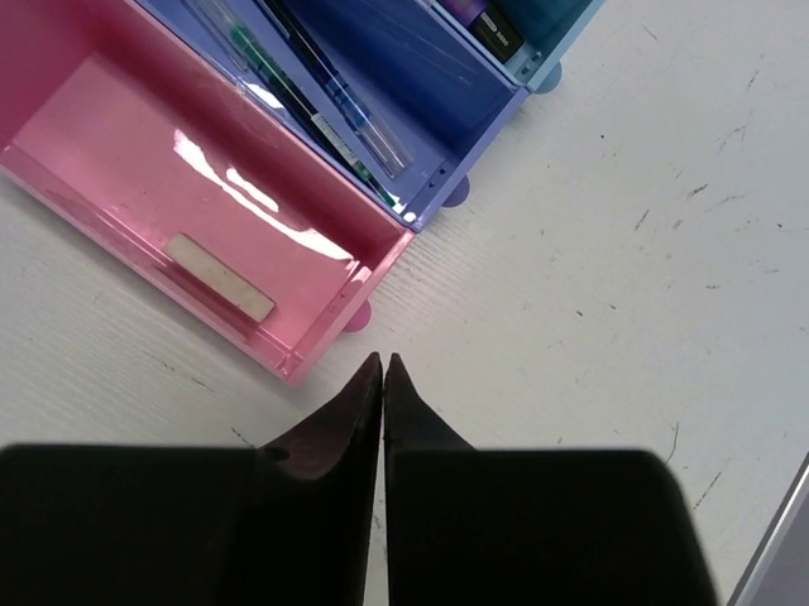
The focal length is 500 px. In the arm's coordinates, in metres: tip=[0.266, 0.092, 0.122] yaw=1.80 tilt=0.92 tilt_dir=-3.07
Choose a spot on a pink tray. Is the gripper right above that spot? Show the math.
Pink tray: at (124, 133)
Spot straight below the gripper: (349, 345)
Offset right in the image ≈ -0.108 m
Offset up in the image ≈ 0.100 m
Image right, in the arm's axes = (cos(yaw), sin(yaw)) = (cos(1.80), sin(1.80)) = (-0.227, 0.974)
Image up, in the arm's axes = (-sin(yaw), cos(yaw)) = (-0.974, -0.227)
Move = offset right · image right + offset up · image up = -0.108 · (-0.227, 0.974) + 0.100 · (-0.974, -0.227) = (-0.073, -0.128) m
New position = tip + move = (0.266, 0.092) + (-0.073, -0.128) = (0.193, -0.036) m
Length of the move = √((-0.073)² + (-0.128)²) = 0.147 m
Lined up (within 0.02 m)? 0.147 ≥ 0.02, so no
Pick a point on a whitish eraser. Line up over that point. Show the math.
Whitish eraser: at (183, 251)
Spot straight below the gripper: (349, 345)
Offset right in the image ≈ -0.077 m
Offset up in the image ≈ 0.044 m
Image right, in the arm's axes = (cos(yaw), sin(yaw)) = (cos(1.80), sin(1.80)) = (-0.227, 0.974)
Image up, in the arm's axes = (-sin(yaw), cos(yaw)) = (-0.974, -0.227)
Move = offset right · image right + offset up · image up = -0.077 · (-0.227, 0.974) + 0.044 · (-0.974, -0.227) = (-0.025, -0.085) m
New position = tip + move = (0.266, 0.092) + (-0.025, -0.085) = (0.241, 0.007) m
Length of the move = √((-0.025)² + (-0.085)²) = 0.089 m
Already lined up (within 0.02 m)? 0.089 ≥ 0.02, so no
